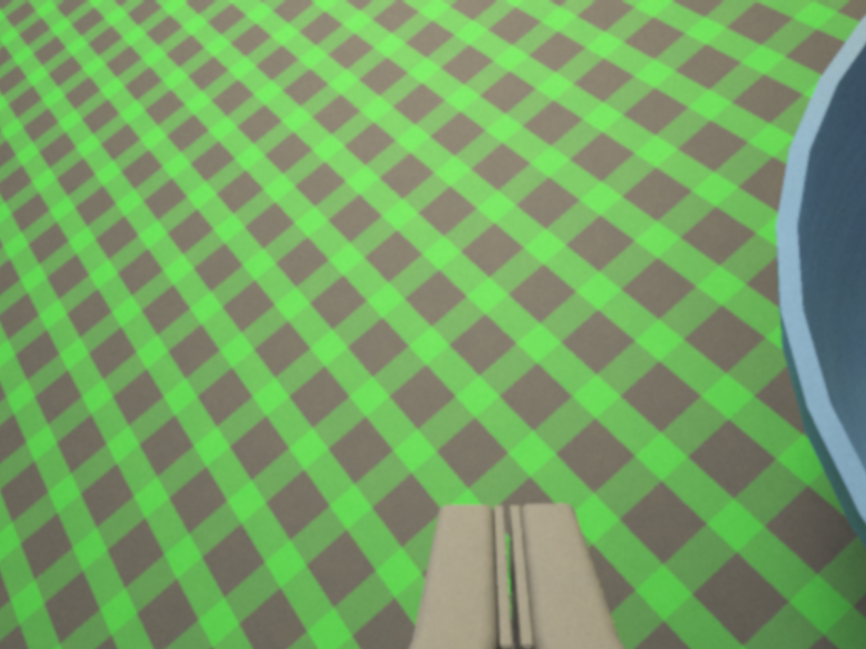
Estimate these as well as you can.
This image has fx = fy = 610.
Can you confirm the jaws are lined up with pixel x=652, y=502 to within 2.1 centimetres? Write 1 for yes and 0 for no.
0
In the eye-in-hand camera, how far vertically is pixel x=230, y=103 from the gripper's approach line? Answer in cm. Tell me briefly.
Approximately 4.9 centimetres up.
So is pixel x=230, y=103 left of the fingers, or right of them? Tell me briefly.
It's left for pixel x=230, y=103.
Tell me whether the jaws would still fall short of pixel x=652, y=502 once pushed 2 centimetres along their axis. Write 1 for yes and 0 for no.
1
